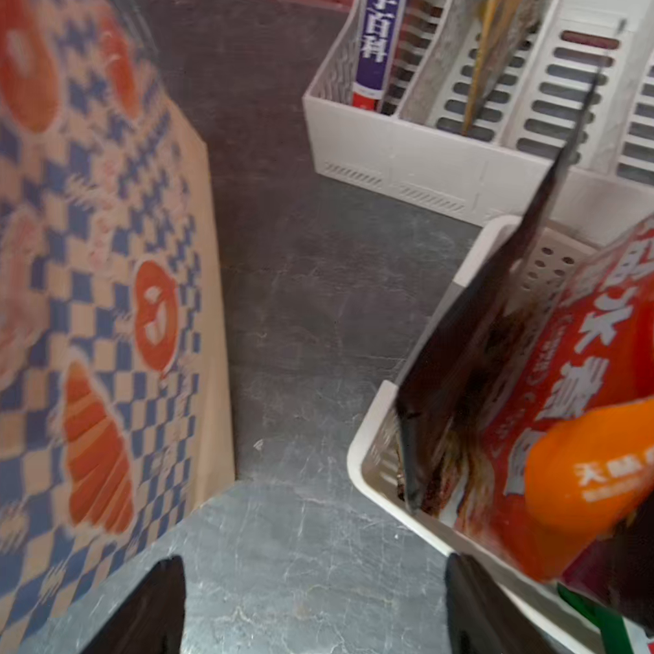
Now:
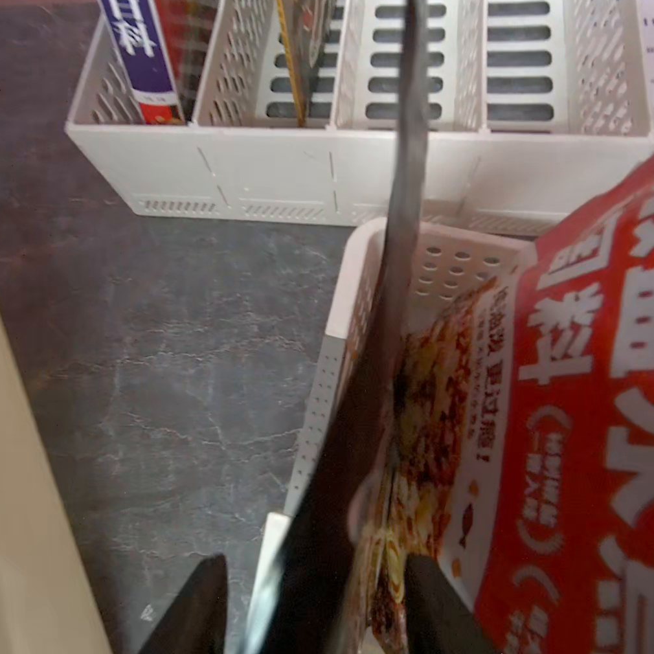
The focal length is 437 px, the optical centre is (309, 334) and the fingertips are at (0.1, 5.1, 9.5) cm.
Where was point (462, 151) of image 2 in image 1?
[592, 188]
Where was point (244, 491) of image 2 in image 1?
[348, 388]
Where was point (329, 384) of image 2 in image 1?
[441, 314]
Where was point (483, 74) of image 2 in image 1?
[622, 138]
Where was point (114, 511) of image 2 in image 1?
[250, 371]
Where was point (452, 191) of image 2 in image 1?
[572, 219]
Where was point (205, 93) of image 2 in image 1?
[408, 97]
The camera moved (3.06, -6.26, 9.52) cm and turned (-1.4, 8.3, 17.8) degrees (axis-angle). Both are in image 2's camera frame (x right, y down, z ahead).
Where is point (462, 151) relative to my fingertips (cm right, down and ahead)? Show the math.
Match in image 1: (592, 188)
Lens distortion: small
With the camera's turn undone = (592, 188) rotated by (1.4, -8.3, -17.8) degrees = (458, 121)
Parallax in y = 121 − 151 = -30 px
Pixels from centre = 121 − 334 = -213 px
Depth = (focal length × move down − pixels from centre × move ahead) ÷ parallax = (437 × (-6.26) − (-213) × 9.52) ÷ (-30) = (-2735.62 − (-2027.76)) ÷ (-30) = -707.86 ÷ (-30) = 23.6 cm
Right of the camera ≈ 8.3 cm
Down from the camera ≈ -9.3 cm
From the fingertips = (right, down, depth) − fingertips = (8.3, -9.3, 23.6) − (0.1, 5.1, 9.5) = (8.2, -14.4, 14.1) cm
Between the fingers? no
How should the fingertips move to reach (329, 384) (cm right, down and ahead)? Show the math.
Match in image 1: (441, 314)
Lens distortion: small
With the camera's turn undone = (441, 314) rotated by (1.4, -8.3, -17.8) degrees = (362, 275)
Parallax in y = 275 − 384 = -109 px
Pixels from centre = 275 − 334 = -59 px
Depth = (focal length × move down − pixels from centre × move ahead) ÷ parallax = (437 × (-6.26) − (-59) × 9.52) ÷ (-109) = (-2735.62 − (-561.68)) ÷ (-109) = -2173.94 ÷ (-109) = 19.9 cm
Right of the camera ≈ 1.0 cm
Down from the camera ≈ 2.1 cm
From the fingertips = (right, down, depth) − fingertips = (1.0, 2.1, 19.9) − (0.1, 5.1, 9.5) = (0.9, -3.0, 10.4) cm
Between the fingers? no
